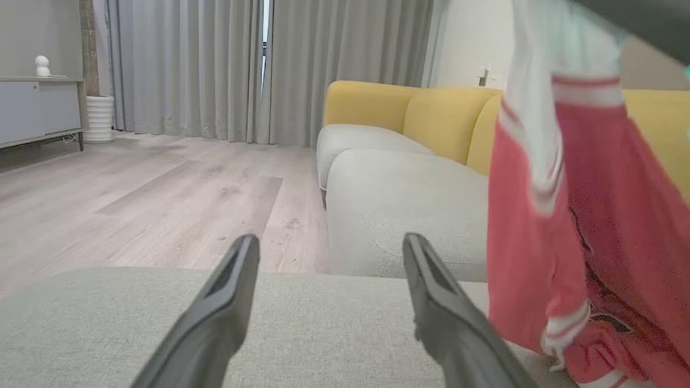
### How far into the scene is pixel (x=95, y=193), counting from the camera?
168.3 cm

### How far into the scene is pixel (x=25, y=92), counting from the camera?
189.0 cm

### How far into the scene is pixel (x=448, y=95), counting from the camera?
203.2 cm

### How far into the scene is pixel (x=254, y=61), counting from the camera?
340.9 cm

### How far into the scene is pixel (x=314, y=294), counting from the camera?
39.2 cm

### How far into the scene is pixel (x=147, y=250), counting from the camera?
121.3 cm

